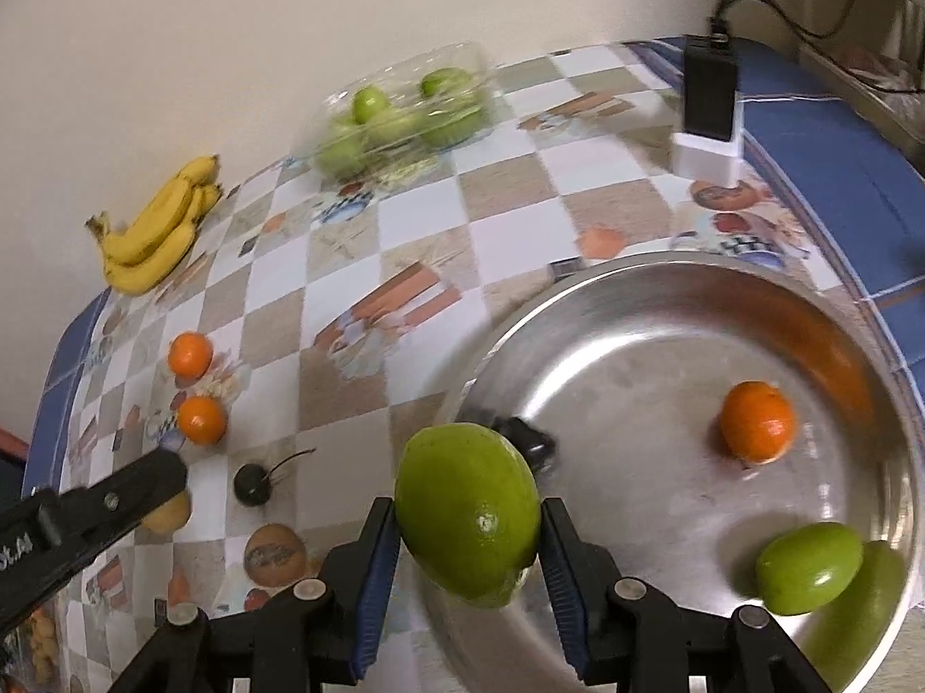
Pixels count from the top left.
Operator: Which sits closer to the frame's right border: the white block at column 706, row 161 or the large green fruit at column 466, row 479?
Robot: the white block
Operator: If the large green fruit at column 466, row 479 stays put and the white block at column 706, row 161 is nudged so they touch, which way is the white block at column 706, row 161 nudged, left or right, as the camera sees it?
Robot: left
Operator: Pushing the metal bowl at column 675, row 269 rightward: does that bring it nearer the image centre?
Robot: no
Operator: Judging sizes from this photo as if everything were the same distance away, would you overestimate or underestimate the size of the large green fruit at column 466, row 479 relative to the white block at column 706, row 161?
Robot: overestimate
